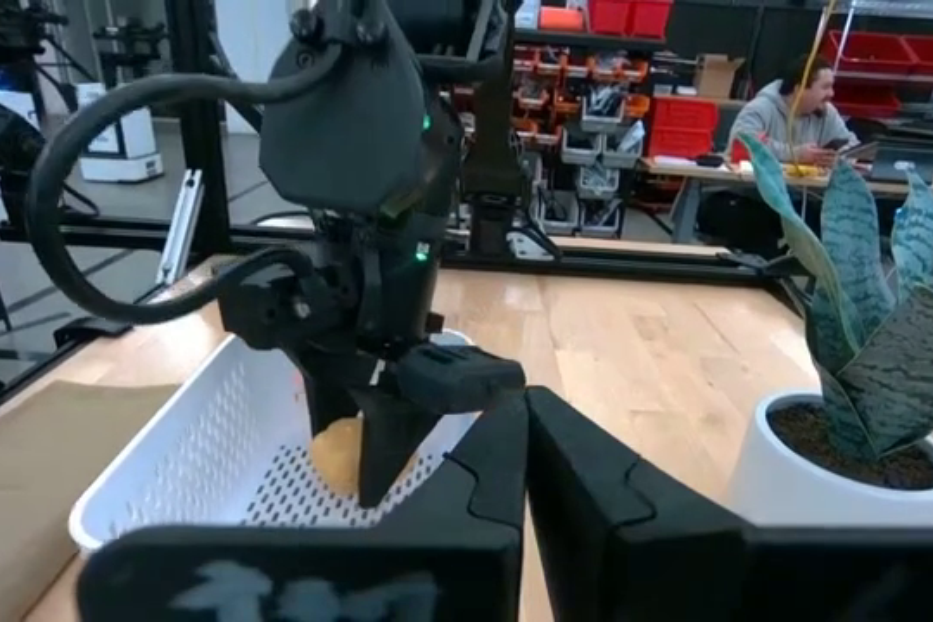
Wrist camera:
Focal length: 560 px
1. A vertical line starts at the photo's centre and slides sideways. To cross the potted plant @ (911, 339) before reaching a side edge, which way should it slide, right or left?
Right
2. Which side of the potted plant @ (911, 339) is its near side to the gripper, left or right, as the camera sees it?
Left
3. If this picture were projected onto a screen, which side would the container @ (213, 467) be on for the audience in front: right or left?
Left
